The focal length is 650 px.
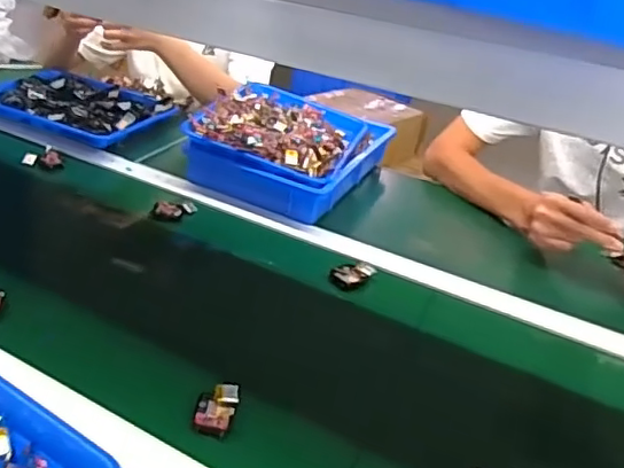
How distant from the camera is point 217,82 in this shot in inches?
43.32

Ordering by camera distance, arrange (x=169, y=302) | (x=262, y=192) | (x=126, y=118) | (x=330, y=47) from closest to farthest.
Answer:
1. (x=330, y=47)
2. (x=262, y=192)
3. (x=126, y=118)
4. (x=169, y=302)

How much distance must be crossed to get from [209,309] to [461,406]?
23.39 inches

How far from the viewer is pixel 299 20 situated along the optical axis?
0.391m

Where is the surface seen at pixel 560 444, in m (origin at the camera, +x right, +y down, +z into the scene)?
(0.398, 0.334, 1.216)

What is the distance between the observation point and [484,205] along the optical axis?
1.020 m

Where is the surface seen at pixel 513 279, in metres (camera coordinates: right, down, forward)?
(0.277, 0.054, 0.996)

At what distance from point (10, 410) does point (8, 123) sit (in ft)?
2.060

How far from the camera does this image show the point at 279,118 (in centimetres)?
107.6

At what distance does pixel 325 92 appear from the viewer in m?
2.711

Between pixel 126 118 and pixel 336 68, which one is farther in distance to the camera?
pixel 126 118

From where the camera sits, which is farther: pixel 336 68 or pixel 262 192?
pixel 262 192

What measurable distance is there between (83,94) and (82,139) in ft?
0.584

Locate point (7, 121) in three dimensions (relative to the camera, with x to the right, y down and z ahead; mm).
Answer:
(-519, -192, 1026)

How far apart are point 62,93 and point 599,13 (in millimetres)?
1033

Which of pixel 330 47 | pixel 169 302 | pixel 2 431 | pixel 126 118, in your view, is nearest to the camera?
pixel 330 47

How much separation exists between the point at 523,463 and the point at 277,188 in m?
0.661

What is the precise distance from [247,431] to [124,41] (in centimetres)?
73.1

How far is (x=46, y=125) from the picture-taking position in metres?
1.020

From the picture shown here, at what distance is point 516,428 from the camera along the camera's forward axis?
4.029ft

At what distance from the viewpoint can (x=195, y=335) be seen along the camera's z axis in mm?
1544

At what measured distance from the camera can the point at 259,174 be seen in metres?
0.942
